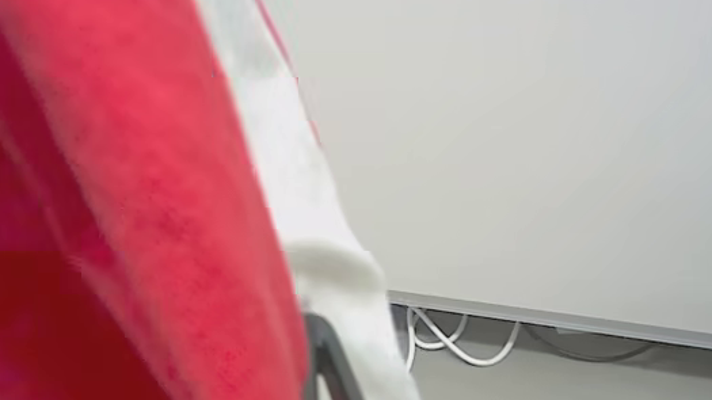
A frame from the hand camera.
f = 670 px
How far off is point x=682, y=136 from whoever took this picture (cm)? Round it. 63 centimeters.
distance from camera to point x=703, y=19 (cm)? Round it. 58 centimeters.
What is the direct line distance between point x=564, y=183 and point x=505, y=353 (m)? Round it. 0.24 meters.
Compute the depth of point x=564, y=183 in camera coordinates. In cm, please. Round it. 68 centimeters.
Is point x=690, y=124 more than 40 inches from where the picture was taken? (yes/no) No.
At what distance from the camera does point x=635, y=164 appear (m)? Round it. 0.65 meters.
